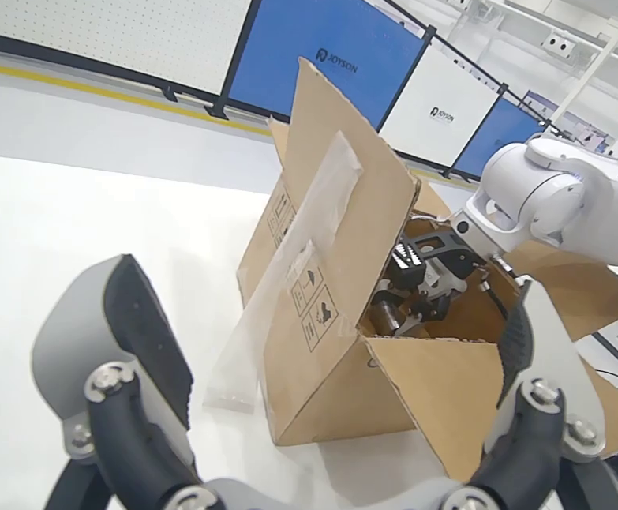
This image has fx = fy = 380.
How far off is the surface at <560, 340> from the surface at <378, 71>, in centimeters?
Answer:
337.2cm.
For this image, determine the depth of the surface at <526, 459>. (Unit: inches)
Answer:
2.6in.
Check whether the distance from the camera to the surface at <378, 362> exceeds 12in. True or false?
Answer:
False.
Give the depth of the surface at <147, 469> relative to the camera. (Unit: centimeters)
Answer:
6.9cm.
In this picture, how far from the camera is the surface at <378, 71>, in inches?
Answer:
120.5in.
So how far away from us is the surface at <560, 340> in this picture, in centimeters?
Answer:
9.3cm.
